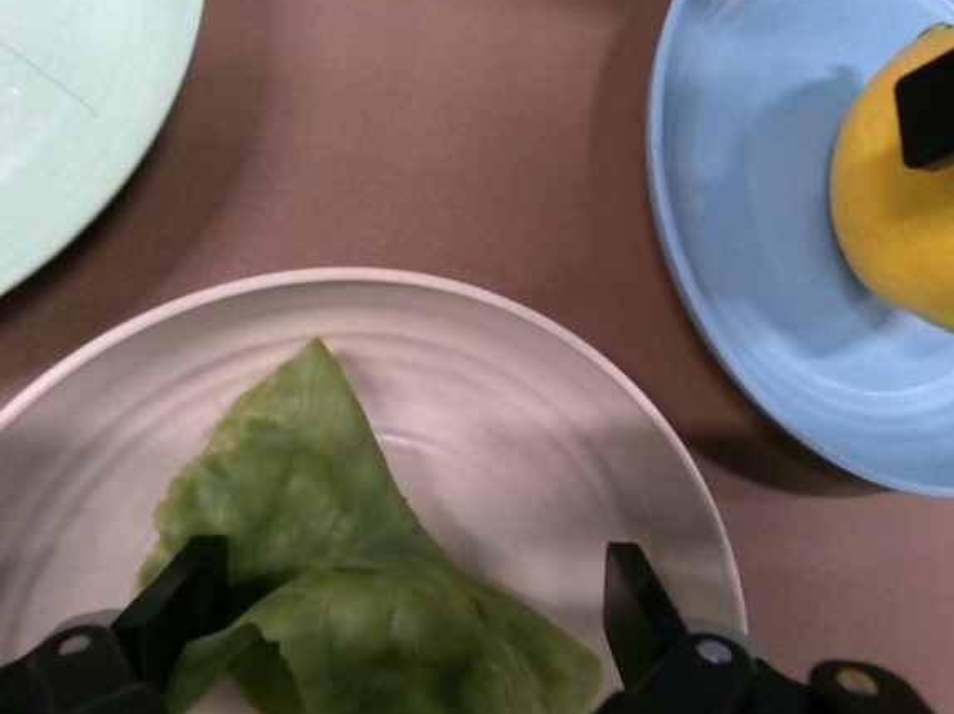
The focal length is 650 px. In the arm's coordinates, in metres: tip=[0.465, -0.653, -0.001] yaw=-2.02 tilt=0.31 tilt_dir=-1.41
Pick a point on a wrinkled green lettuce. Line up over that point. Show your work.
Wrinkled green lettuce: at (358, 625)
Going straight down, the gripper lands at: (416, 572)
Gap right in the picture ≈ -0.017 m
Gap up in the picture ≈ -0.002 m
Picture right, in the arm's axes = (cos(yaw), sin(yaw)) = (cos(-2.02), sin(-2.02)) = (-0.434, -0.901)
Picture up, in the arm's axes = (-sin(yaw), cos(yaw)) = (0.901, -0.434)
Move = gap right × picture right + gap up × picture up = -0.017 × (-0.434, -0.901) + (-0.002) × (0.901, -0.434) = (0.006, 0.016) m
New position = tip + move = (0.465, -0.653) + (0.006, 0.016) = (0.471, -0.637) m
Distance to move = √(0.006² + 0.016²) = 0.017 m
Lined up already (within 0.02 m)? 0.017 < 0.02, so yes
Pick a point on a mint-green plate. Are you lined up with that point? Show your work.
Mint-green plate: at (59, 30)
Going straight down, the gripper lands at: (416, 572)
Gap right in the picture ≈ -0.085 m
Gap up in the picture ≈ 0.135 m
Picture right, in the arm's axes = (cos(yaw), sin(yaw)) = (cos(-2.02), sin(-2.02)) = (-0.434, -0.901)
Picture up, in the arm's axes = (-sin(yaw), cos(yaw)) = (0.901, -0.434)
Move = gap right × picture right + gap up × picture up = -0.085 × (-0.434, -0.901) + 0.135 × (0.901, -0.434) = (0.159, 0.018) m
New position = tip + move = (0.465, -0.653) + (0.159, 0.018) = (0.624, -0.635) m
Distance to move = √(0.159² + 0.018²) = 0.160 m
Lined up (within 0.02 m)? 0.160 ≥ 0.02, so no
